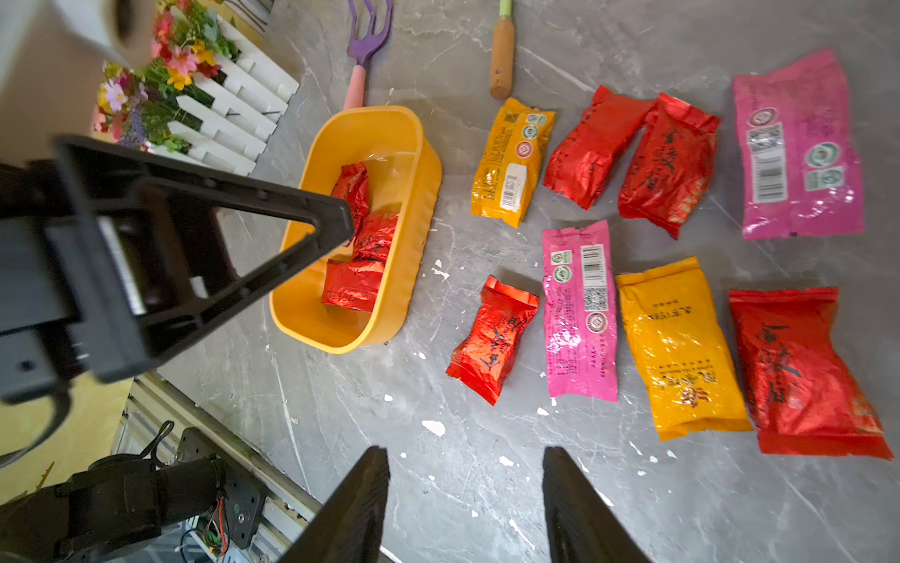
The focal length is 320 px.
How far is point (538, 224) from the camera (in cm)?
31.3
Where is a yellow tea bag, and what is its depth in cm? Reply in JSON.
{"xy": [676, 341], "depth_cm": 21.7}
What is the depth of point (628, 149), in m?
0.29
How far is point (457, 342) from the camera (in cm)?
32.5
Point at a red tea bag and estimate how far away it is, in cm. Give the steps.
Pixel: (483, 358)
Opposite edges: (470, 387), (515, 288)
Span in pixels = sqrt((515 - 470)^2 + (387 - 288)^2) = 109 px
True span ≈ 9.3 cm
Distance = focal length * true span / span in pixels = 320 * 9.3 / 109 = 27.3 cm
